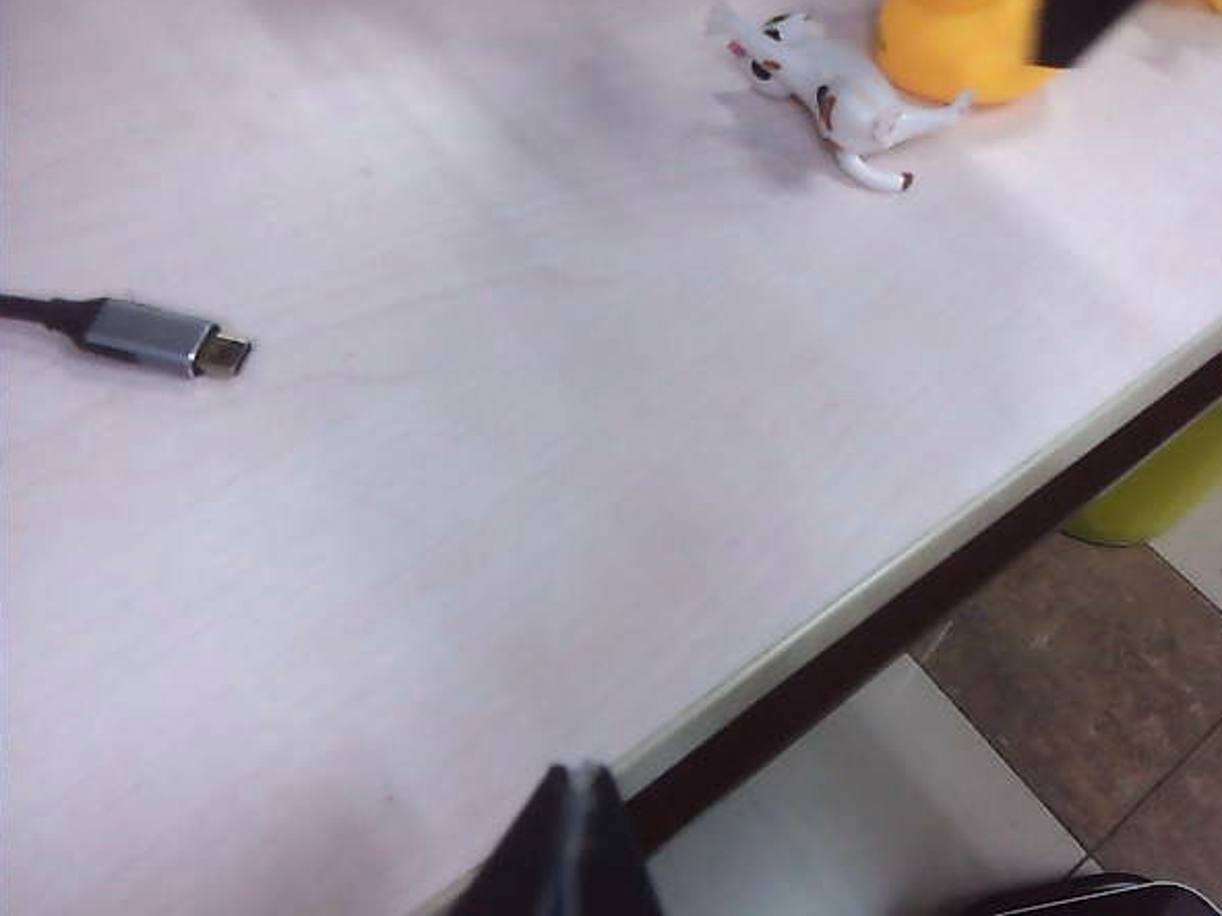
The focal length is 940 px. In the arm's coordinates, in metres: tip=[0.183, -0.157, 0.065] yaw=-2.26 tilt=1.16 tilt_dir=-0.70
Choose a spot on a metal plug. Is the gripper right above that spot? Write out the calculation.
Metal plug: pixel (151, 333)
Going straight down, the gripper lands at: (596, 897)
Gap right in the picture ≈ -0.087 m
Gap up in the picture ≈ 0.090 m
Picture right, in the arm's axes = (cos(yaw), sin(yaw)) = (cos(-2.26), sin(-2.26)) = (-0.636, -0.772)
Picture up, in the arm's axes = (-sin(yaw), cos(yaw)) = (0.772, -0.636)
Move = gap right * picture right + gap up * picture up = -0.087 * (-0.636, -0.772) + 0.090 * (0.772, -0.636) = (0.125, 0.010) m
New position = tip + move = (0.183, -0.157) + (0.125, 0.010) = (0.308, -0.147) m
Distance to move = sqrt(0.125^2 + 0.010^2) = 0.125 m
Lined up (within 0.02 m)? 0.125 >= 0.02, so no
